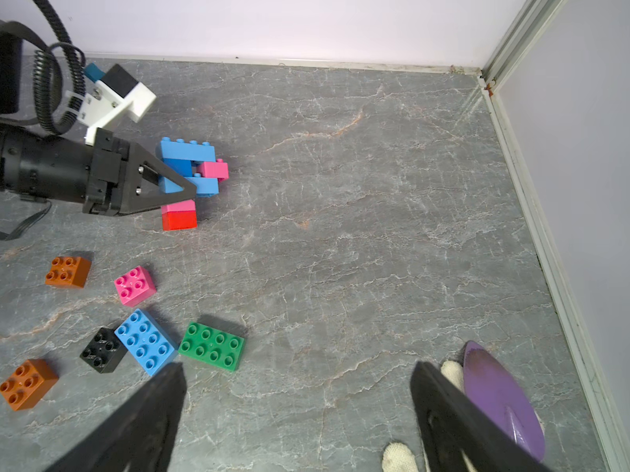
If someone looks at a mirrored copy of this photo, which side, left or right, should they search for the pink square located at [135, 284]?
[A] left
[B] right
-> [B] right
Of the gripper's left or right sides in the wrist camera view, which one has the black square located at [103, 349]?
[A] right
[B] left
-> [B] left
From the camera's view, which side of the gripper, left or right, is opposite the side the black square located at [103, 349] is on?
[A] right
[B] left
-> [A] right
